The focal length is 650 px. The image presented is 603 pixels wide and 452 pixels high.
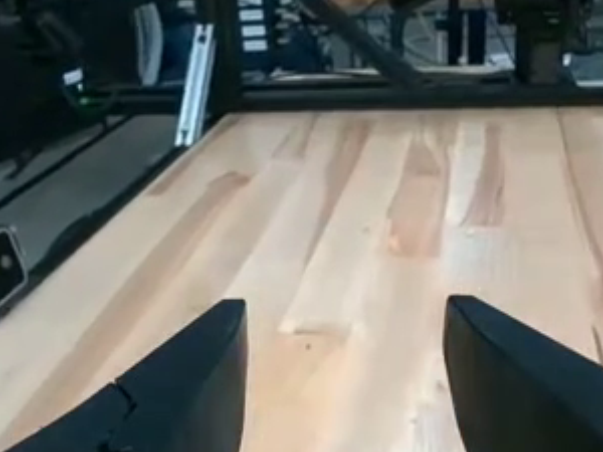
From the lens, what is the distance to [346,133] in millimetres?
688

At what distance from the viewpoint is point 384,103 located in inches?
29.33

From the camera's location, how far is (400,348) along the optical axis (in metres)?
0.37

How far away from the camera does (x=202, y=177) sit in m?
0.62

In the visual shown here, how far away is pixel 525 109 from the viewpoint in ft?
2.29

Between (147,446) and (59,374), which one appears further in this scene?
(59,374)

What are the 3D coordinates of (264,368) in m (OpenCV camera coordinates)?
(-0.021, 0.079, 0.364)

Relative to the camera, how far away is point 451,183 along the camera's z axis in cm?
54.7

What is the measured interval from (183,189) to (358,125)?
214 millimetres

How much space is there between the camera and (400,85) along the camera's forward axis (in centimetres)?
73.9

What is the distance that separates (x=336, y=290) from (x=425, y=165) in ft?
0.69

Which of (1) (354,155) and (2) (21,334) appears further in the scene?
(1) (354,155)

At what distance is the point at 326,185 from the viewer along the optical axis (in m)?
0.57

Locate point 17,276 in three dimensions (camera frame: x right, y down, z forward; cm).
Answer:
(-19.3, 3.4, 44.1)

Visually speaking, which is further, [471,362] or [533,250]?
[533,250]

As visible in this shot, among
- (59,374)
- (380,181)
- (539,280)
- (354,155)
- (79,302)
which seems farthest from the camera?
(354,155)

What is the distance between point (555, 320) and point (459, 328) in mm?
302

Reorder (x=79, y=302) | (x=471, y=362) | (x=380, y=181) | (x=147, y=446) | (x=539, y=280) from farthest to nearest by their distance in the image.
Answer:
(x=380, y=181) > (x=79, y=302) > (x=539, y=280) > (x=471, y=362) > (x=147, y=446)

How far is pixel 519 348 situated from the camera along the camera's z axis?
8.3cm

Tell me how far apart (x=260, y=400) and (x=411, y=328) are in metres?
0.10

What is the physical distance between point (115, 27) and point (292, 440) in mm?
731

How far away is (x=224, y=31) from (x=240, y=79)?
0.198 feet

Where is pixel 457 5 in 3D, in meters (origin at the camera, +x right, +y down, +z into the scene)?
(0.385, -0.548, 1.617)
